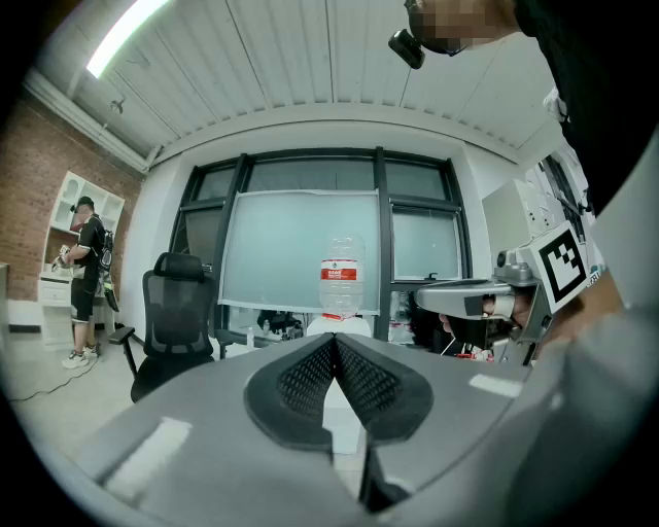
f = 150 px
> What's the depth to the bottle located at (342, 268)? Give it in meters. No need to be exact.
0.72 m or so.
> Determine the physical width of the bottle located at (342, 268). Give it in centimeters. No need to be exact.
Just about 21 cm.
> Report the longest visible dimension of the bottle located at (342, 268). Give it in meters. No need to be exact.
About 0.39 m, I think.
